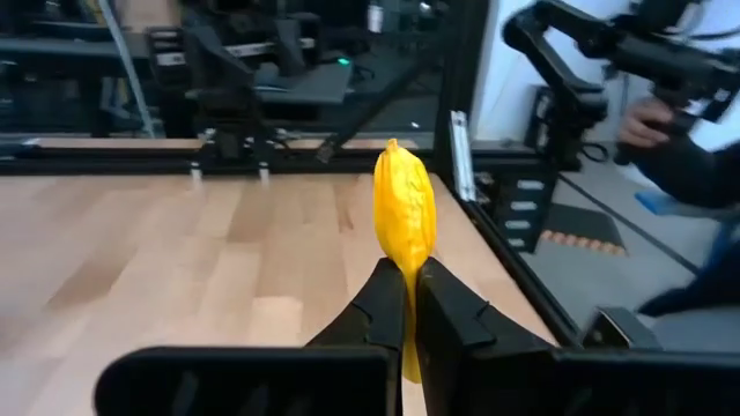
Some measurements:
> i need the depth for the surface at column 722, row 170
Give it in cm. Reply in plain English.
From the look of it, the surface at column 722, row 170 is 45.9 cm from the camera.
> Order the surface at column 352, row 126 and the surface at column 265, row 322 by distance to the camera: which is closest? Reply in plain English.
Weighing the surface at column 352, row 126 against the surface at column 265, row 322 for camera distance, the nearer is the surface at column 265, row 322.
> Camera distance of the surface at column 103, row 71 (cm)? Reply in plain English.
Relative to the camera, the surface at column 103, row 71 sits at a depth of 85.0 cm.
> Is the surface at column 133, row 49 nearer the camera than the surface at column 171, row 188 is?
No
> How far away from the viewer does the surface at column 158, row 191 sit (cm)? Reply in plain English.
From where the picture was taken, the surface at column 158, row 191 is about 56.0 cm away.
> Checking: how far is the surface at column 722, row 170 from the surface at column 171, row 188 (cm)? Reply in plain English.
Measured point to point, the surface at column 722, row 170 and the surface at column 171, row 188 are 74.9 cm apart.
